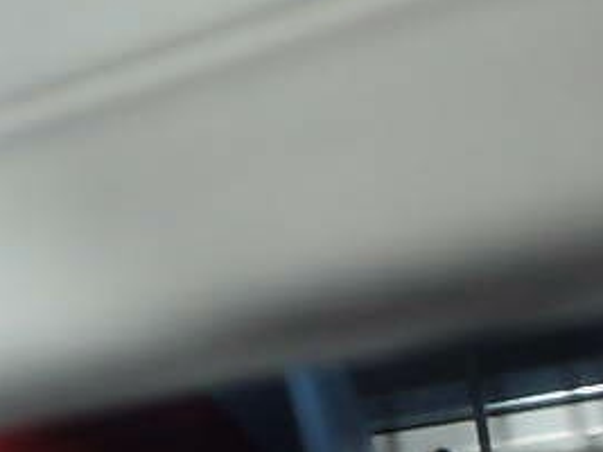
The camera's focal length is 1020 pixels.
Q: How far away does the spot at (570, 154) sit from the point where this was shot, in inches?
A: 1.8 inches.
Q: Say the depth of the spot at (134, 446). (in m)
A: 0.119 meters.
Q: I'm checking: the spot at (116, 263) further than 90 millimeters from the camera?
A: No.
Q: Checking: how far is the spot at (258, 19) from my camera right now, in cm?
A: 5.1 centimeters.
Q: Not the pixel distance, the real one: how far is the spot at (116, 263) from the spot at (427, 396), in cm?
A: 14.8 centimeters.
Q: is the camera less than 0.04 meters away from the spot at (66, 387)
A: No.
